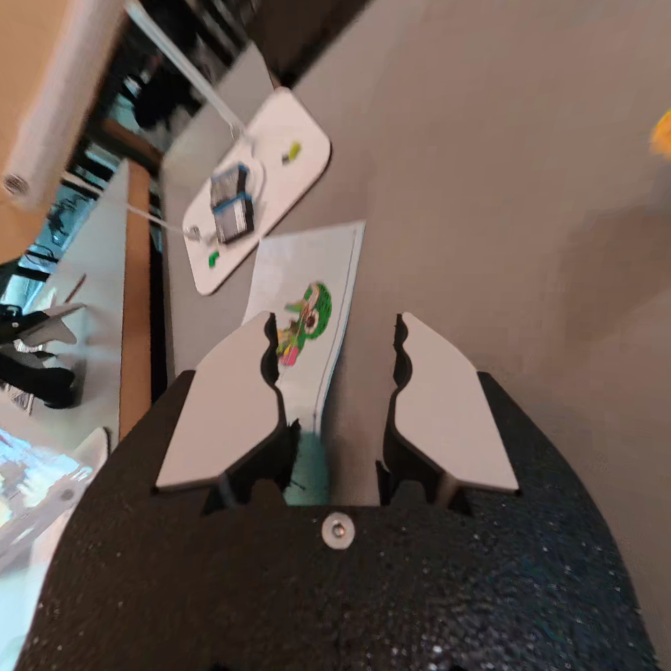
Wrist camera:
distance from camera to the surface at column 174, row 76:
1.445 m
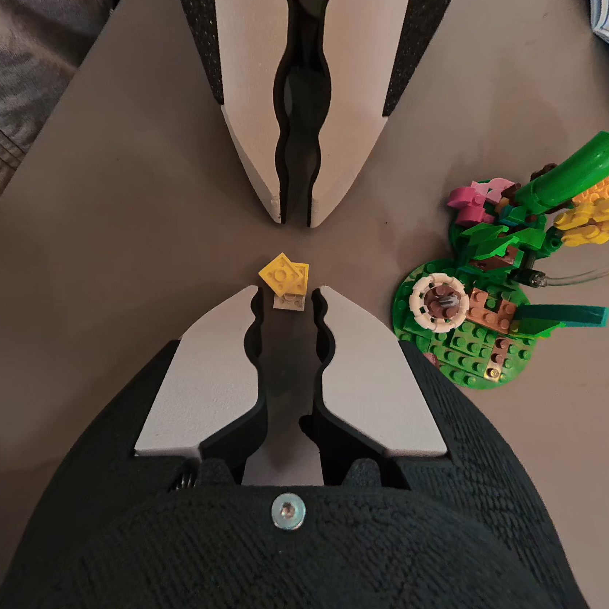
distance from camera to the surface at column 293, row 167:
0.162 m
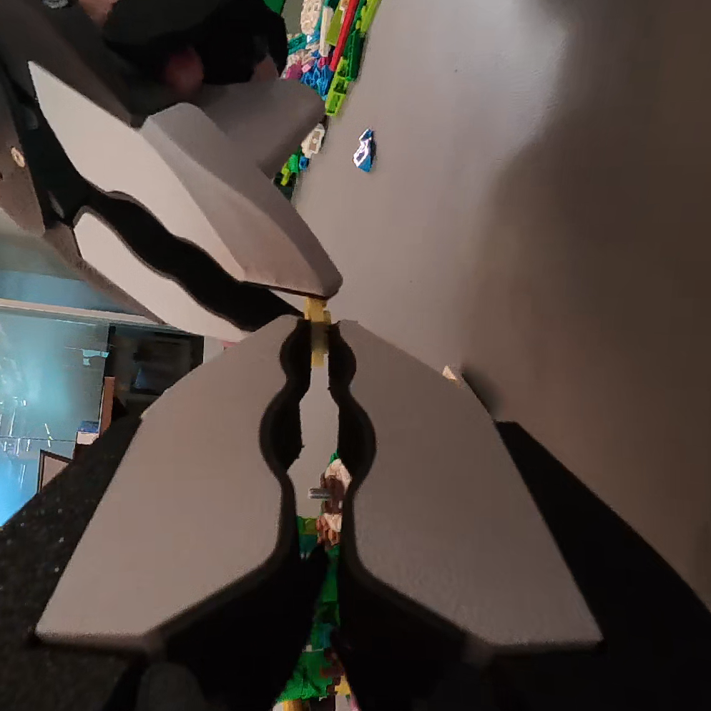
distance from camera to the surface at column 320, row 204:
0.366 m
